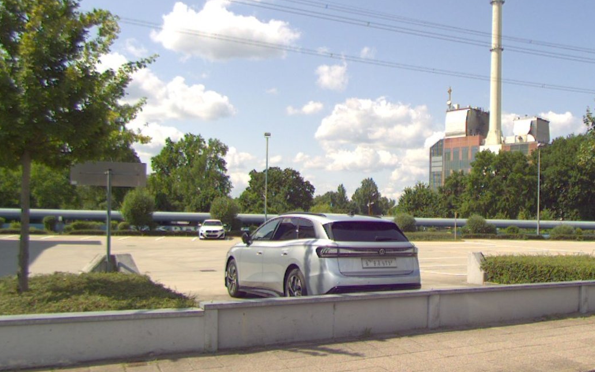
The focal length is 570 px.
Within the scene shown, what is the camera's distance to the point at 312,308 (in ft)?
22.0

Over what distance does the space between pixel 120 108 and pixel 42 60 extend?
1198 mm

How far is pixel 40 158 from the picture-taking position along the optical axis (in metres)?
8.09

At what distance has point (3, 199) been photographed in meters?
61.3

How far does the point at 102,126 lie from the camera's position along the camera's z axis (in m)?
7.73

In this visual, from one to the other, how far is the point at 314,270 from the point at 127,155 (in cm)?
432

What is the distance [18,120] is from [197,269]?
1020 centimetres

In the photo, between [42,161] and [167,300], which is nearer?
[167,300]

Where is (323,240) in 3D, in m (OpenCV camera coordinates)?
(0.38, 0.73, 7.86)

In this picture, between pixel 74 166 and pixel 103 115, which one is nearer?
pixel 103 115

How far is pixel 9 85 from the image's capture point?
6902 mm

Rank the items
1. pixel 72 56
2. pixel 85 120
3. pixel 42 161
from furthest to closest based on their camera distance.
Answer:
pixel 42 161, pixel 72 56, pixel 85 120

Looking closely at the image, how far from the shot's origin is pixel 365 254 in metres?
7.88

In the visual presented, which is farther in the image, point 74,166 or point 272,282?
point 74,166

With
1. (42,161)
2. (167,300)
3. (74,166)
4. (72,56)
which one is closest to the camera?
(167,300)

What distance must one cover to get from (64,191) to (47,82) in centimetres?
5978

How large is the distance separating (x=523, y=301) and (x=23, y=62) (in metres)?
7.20

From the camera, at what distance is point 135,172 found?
33.7ft

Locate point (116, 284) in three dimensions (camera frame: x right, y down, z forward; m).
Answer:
(-2.21, 1.18, 7.28)

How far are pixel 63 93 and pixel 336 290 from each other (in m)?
4.08

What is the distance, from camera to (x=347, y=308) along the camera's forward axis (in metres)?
6.95

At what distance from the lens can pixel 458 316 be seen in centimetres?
763

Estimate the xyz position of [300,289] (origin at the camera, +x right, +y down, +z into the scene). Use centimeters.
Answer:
(6, 142, 806)
